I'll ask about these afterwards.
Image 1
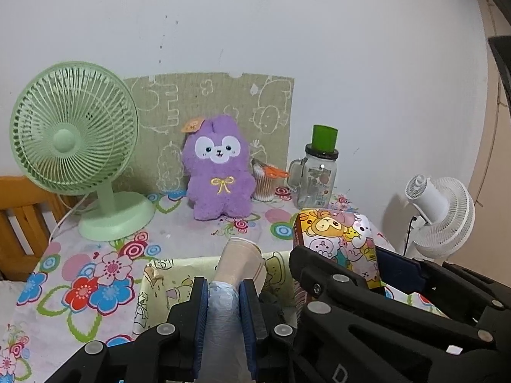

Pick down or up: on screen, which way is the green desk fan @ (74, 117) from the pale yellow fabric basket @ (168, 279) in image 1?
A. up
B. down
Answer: A
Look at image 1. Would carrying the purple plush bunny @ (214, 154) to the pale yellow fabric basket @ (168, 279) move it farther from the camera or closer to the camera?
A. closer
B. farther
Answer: A
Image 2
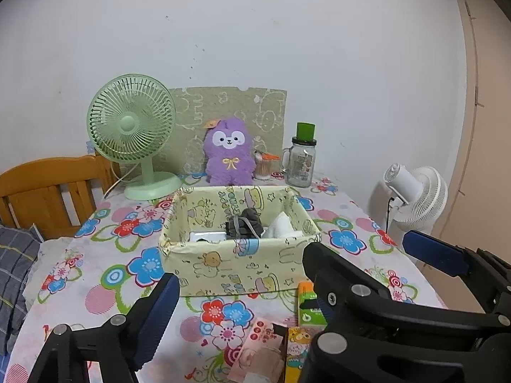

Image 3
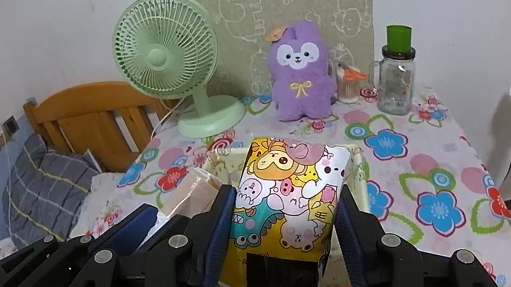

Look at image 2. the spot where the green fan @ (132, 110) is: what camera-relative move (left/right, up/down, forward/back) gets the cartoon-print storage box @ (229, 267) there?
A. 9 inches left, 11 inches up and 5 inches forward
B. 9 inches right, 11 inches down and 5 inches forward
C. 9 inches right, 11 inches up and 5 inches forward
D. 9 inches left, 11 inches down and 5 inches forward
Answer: A
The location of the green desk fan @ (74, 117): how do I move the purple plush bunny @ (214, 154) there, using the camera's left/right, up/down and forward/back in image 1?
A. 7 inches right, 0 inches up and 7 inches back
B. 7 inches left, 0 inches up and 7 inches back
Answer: B
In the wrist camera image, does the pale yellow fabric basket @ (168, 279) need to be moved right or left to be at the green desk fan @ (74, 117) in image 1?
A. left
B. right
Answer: A
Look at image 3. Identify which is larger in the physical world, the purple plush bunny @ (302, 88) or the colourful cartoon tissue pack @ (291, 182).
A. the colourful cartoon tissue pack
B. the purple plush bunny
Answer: B
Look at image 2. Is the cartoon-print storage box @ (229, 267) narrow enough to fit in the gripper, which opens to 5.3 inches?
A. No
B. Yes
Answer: A
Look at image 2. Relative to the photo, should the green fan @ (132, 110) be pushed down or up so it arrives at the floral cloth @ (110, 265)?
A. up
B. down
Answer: B
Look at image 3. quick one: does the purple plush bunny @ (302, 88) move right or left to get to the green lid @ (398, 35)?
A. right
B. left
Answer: A
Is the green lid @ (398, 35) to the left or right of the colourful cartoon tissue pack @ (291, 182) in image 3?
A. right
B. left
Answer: A
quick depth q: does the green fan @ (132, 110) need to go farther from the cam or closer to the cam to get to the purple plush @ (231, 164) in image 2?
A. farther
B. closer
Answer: A
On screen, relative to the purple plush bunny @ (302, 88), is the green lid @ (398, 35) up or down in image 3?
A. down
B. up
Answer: B
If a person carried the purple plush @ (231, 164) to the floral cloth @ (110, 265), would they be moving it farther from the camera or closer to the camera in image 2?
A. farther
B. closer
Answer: B
